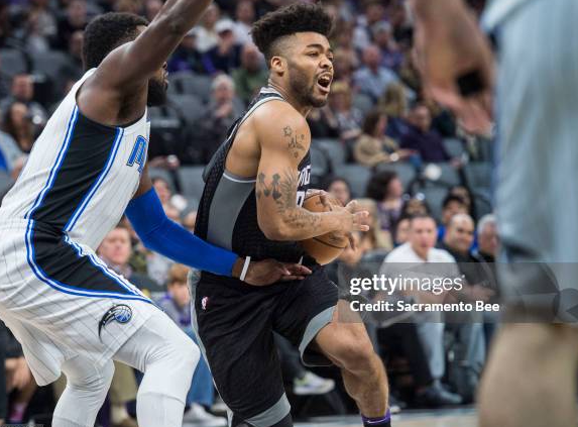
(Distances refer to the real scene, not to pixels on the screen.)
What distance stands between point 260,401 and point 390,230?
558 centimetres

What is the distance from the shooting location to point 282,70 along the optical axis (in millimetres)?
4624

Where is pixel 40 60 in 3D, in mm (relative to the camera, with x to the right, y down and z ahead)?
(-2902, -1793, 11292)

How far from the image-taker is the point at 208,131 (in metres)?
10.2

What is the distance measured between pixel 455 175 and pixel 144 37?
8045mm

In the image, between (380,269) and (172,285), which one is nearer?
(380,269)

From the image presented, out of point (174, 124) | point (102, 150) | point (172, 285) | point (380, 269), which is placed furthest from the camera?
point (174, 124)

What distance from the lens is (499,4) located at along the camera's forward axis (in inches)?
79.6

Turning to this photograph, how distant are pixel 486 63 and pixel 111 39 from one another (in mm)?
2612

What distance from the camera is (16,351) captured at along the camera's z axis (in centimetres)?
682

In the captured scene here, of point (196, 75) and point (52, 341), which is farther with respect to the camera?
point (196, 75)

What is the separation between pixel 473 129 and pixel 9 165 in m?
7.39

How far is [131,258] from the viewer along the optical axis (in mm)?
7959

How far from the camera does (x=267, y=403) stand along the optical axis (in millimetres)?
4426

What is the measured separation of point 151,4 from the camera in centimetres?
1198

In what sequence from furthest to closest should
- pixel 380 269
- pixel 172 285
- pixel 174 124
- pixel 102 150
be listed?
pixel 174 124, pixel 172 285, pixel 380 269, pixel 102 150

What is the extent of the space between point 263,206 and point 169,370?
826 mm

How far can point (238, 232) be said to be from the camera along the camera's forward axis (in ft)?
14.8

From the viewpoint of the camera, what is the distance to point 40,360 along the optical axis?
418cm

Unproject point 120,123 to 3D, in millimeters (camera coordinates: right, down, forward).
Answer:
(-722, -385, 4137)

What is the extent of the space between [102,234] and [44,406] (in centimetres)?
306

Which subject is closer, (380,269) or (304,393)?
(380,269)

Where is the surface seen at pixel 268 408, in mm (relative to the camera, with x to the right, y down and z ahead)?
(-93, 895, 4438)
